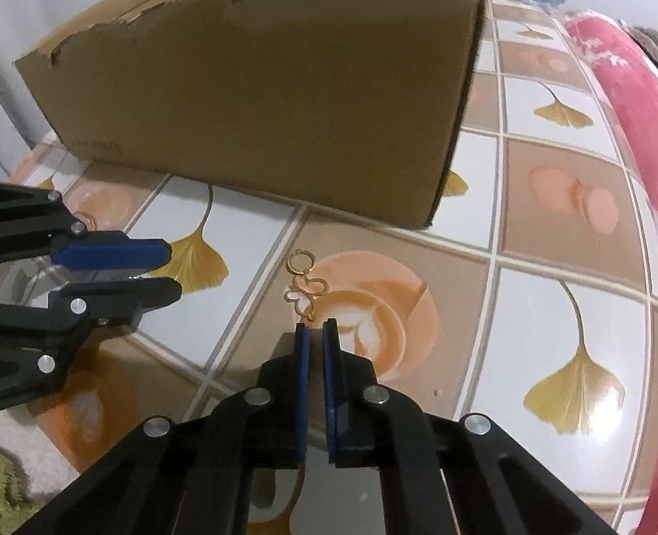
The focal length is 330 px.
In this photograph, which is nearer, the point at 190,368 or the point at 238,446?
the point at 238,446

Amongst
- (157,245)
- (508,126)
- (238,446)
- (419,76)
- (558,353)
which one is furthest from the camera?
(508,126)

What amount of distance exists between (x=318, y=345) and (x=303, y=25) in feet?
0.38

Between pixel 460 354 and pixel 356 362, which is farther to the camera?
pixel 460 354

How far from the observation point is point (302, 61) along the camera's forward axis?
0.309 feet

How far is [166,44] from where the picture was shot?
0.10m

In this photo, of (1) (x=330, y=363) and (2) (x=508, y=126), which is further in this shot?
(2) (x=508, y=126)

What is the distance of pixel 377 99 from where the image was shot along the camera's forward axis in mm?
100

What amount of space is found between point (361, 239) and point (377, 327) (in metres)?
0.04

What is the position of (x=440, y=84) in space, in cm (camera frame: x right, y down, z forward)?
(3.6, -5.6, 8.7)

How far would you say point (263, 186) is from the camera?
6.51 inches

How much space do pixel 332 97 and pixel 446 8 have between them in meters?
0.05

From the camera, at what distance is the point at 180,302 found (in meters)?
0.14

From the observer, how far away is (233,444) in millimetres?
63

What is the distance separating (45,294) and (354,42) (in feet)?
0.69

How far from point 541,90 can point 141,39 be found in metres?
0.28

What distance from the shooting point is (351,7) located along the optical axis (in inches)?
2.84

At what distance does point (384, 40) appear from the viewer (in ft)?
0.26

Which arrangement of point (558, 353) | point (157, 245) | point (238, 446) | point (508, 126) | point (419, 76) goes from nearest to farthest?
point (238, 446) → point (419, 76) → point (558, 353) → point (157, 245) → point (508, 126)

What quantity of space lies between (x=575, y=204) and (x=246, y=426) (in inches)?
7.37

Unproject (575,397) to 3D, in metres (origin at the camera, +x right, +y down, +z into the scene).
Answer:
(0.102, 0.054, 0.098)

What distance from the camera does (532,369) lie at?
110 mm

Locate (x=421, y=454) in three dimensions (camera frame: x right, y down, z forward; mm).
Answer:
(20, 41, 61)
